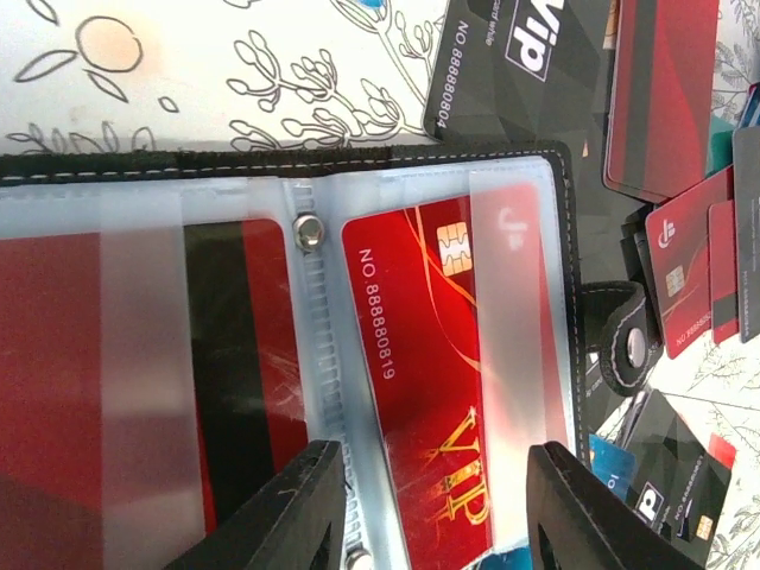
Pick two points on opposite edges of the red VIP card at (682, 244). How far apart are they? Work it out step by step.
Real size: about 5.6 cm
Opposite edges: (666, 344), (692, 187)
Size in pixels = sqrt((692 - 666)^2 + (344 - 187)^2) = 159 px
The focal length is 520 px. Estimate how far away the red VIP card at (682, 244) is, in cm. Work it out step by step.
Distance = focal length * real size / size in pixels = 520 * 5.6 / 159 = 18.3 cm
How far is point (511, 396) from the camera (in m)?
0.127
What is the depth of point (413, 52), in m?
0.117
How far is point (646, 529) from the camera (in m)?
0.062
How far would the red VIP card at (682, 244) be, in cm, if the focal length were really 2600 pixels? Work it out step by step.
Distance = focal length * real size / size in pixels = 2600 * 5.6 / 159 = 91.6 cm
